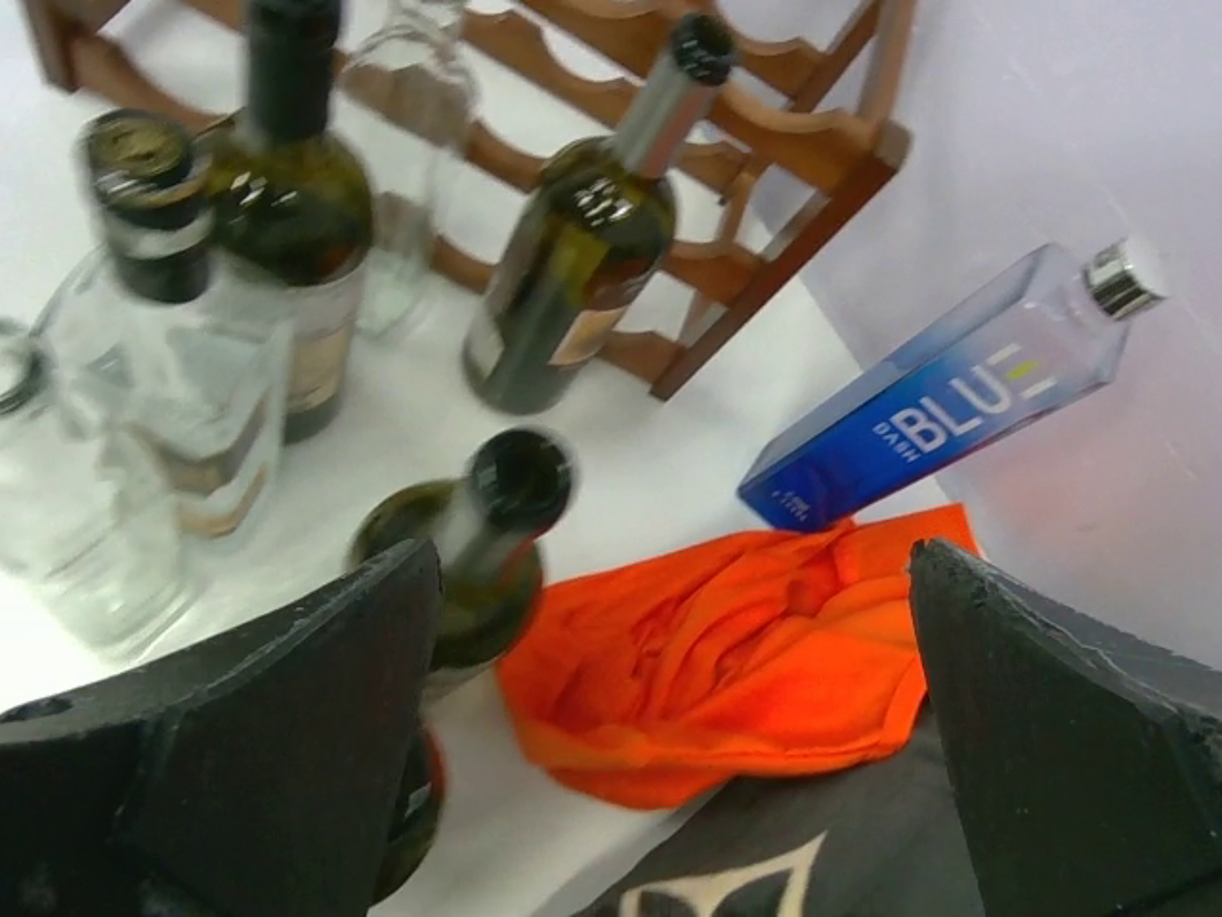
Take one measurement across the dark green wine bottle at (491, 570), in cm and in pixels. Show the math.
Physical span ≈ 6.2 cm
Opposite edges: (440, 481), (524, 627)
Span in the image = √((524 - 440)² + (627 - 481)²) = 168 px
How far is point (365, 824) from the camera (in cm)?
11.4
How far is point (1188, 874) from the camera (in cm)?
6.8
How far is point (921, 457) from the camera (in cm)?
47.3
